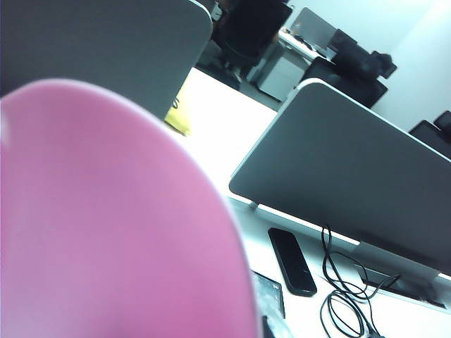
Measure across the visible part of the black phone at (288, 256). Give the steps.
Actual size ≈ 16.6 cm
Opposite edges: (277, 228), (305, 296)
Apparent size = √((305 − 277)² + (296 − 228)²) = 74 px
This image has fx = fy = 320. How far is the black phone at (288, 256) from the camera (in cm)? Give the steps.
Distance = focal length × actual size / apparent size = 320 × 16.6 / 74 = 71.8 cm
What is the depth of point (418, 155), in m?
0.740
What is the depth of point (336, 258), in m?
0.854
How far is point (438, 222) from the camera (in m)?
0.890
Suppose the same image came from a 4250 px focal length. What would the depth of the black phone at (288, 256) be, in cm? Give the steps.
Distance = focal length × actual size / apparent size = 4250 × 16.6 / 74 = 953.4 cm
